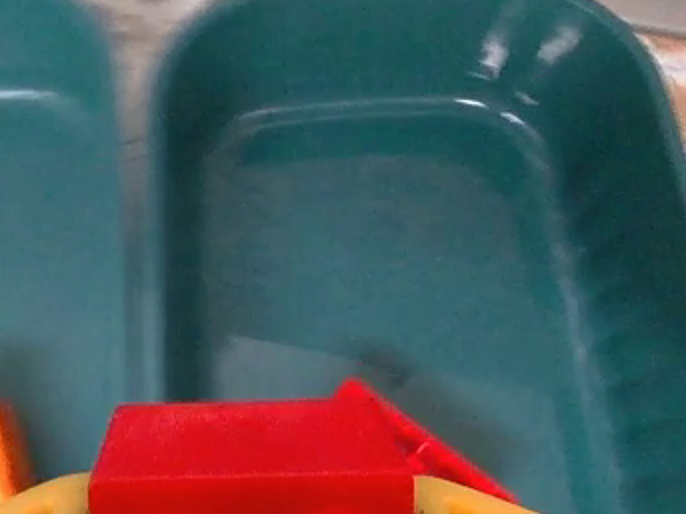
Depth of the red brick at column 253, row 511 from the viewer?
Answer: Roughly 7.2cm.
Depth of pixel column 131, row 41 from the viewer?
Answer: Roughly 31.3cm.
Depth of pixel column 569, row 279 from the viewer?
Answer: Roughly 29.5cm.
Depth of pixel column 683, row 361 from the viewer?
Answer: Roughly 24.7cm.
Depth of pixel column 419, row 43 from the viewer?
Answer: Roughly 28.3cm.
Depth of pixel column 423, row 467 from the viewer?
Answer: Roughly 24.8cm.
